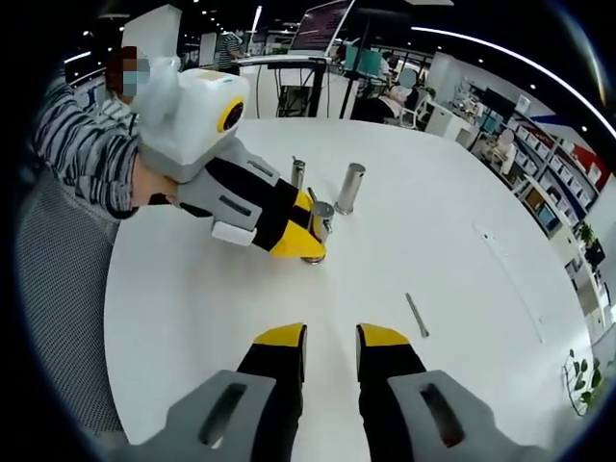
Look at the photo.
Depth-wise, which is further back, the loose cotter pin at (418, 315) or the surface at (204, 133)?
My answer is the loose cotter pin at (418, 315).
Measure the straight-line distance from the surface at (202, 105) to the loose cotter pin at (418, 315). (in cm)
That's roughly 24.4 centimeters.
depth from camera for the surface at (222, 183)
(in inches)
5.3 inches or so.
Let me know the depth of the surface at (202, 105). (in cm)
Somewhere near 7.7 centimeters.
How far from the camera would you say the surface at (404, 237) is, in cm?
25.2 centimeters, roughly.
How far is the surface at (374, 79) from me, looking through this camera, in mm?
About 1291 millimeters from the camera.
